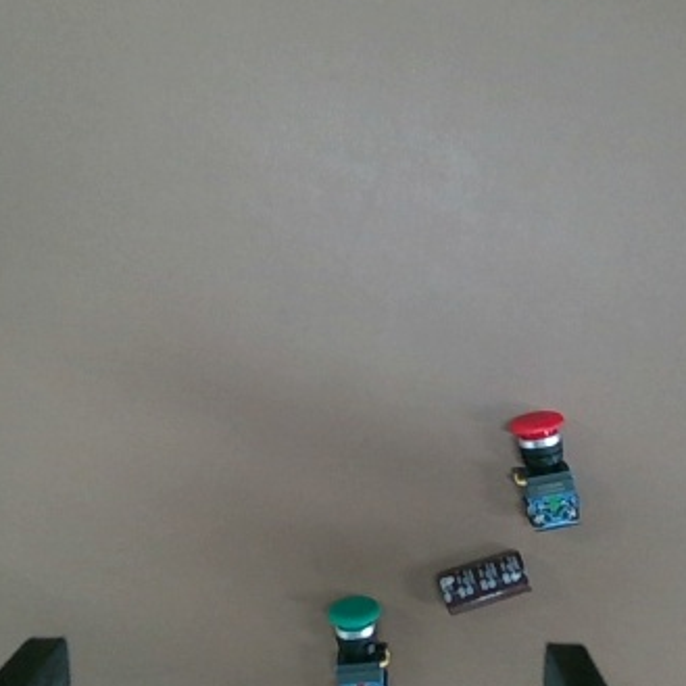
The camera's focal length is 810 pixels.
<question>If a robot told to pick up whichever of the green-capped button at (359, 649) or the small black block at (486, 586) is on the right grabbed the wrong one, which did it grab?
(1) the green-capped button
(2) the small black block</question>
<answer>1</answer>
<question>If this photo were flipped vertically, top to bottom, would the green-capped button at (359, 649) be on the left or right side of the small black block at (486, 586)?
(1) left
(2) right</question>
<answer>1</answer>
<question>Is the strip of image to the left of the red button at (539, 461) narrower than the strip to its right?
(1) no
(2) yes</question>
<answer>1</answer>
